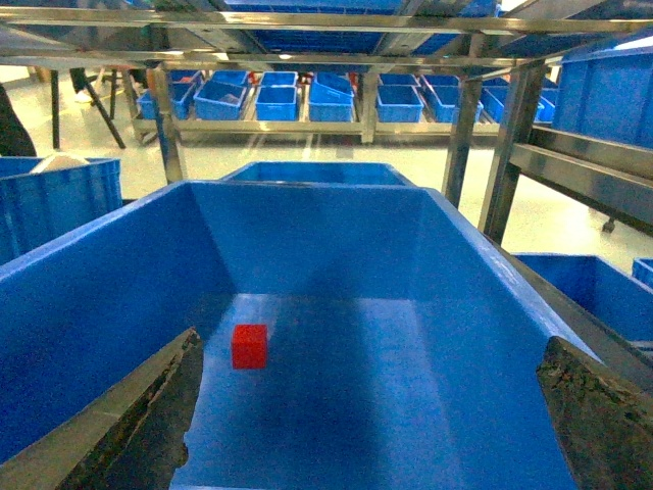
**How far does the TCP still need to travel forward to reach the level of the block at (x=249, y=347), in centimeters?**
That'd be 24.8 centimeters.

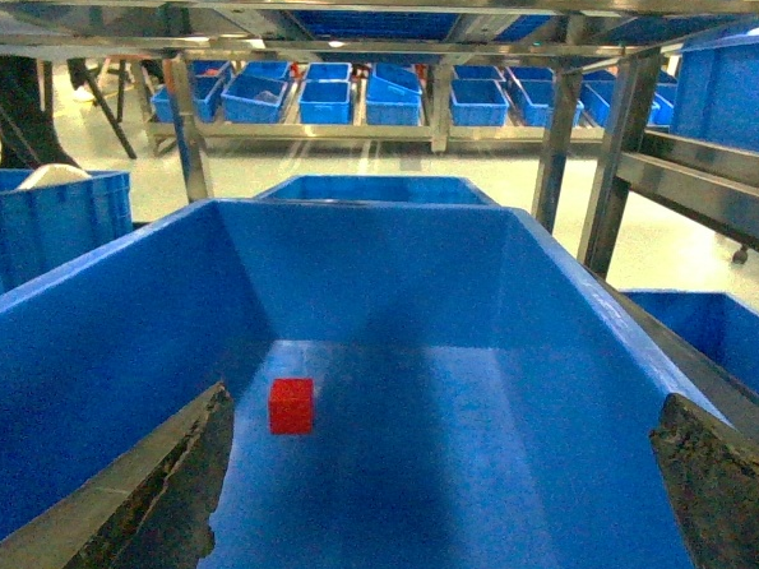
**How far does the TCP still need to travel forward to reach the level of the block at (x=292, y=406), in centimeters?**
That'd be 24.9 centimeters.

